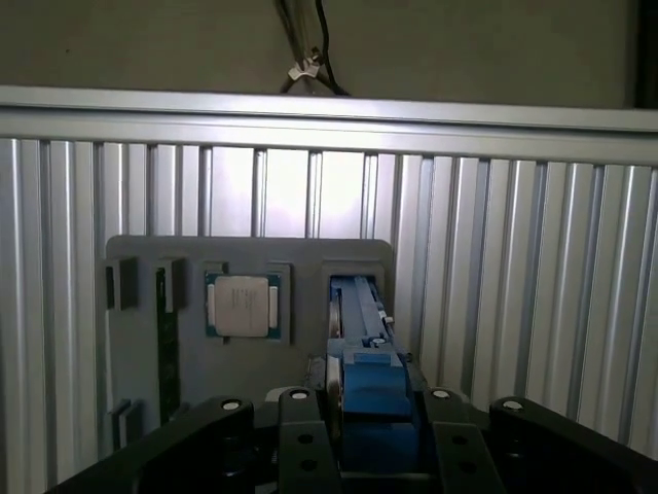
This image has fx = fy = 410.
> How far away from the viewer does the blue rail at (360, 320) sit (metres)?
0.183
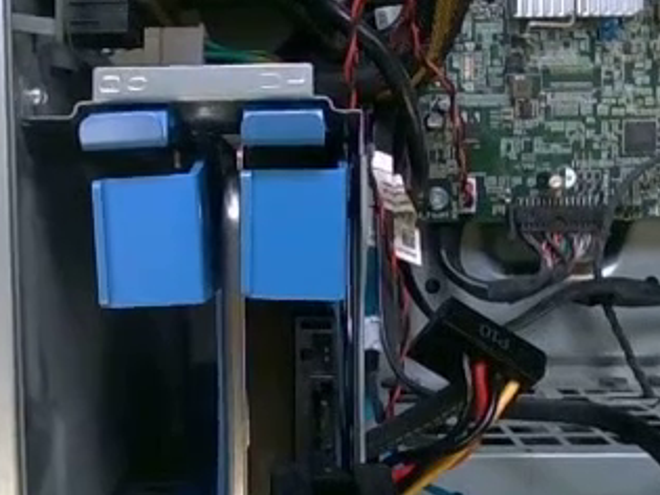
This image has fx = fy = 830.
> How far away from the viewer does pixel (120, 399) sit (metres)?
0.246
